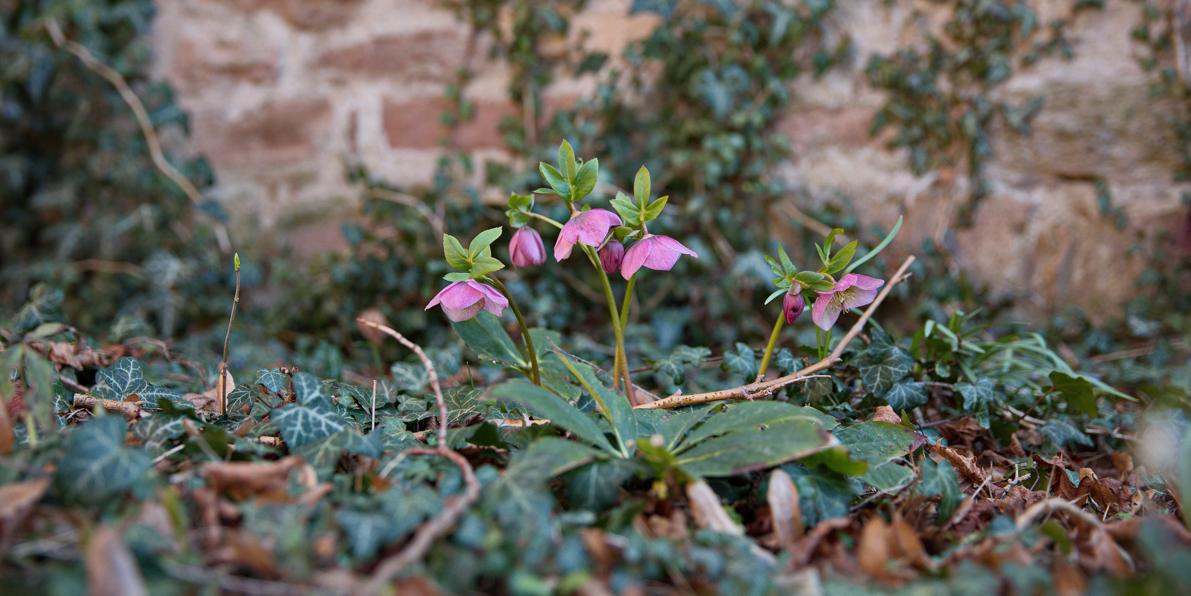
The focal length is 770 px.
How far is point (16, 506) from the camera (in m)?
0.434
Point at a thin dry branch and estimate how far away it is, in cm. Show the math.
Position in the image: (792, 377)
Opposite edges: (644, 408), (913, 260)
Span in the image = sqrt((913 - 644)^2 + (408 - 260)^2) = 307 px
True span: about 25.5 cm
Distance = focal length * true span / span in the image = 770 * 25.5 / 307 = 64.0 cm
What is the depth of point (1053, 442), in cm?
70.1
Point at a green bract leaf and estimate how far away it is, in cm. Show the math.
Position in the image: (553, 411)
Opposite edges: (495, 385), (620, 451)
Span in the image = sqrt((620 - 495)^2 + (451 - 385)^2) = 141 px
True span: about 9.5 cm
Distance = focal length * true span / span in the image = 770 * 9.5 / 141 = 51.9 cm
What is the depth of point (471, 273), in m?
0.559
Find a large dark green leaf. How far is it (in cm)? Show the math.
Position in the image: (754, 447)
Opposite edges: (679, 465), (827, 433)
Span in the image = sqrt((827 - 679)^2 + (465 - 433)^2) = 151 px
True span: about 9.9 cm
Distance = focal length * true span / span in the image = 770 * 9.9 / 151 = 50.5 cm
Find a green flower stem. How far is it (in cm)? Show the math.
Position in the image: (616, 328)
Opposite edges: (592, 247), (634, 405)
Span in the image = sqrt((634 - 592)^2 + (405 - 247)^2) = 163 px
True span: about 13.7 cm
Distance = focal length * true span / span in the image = 770 * 13.7 / 163 = 64.7 cm
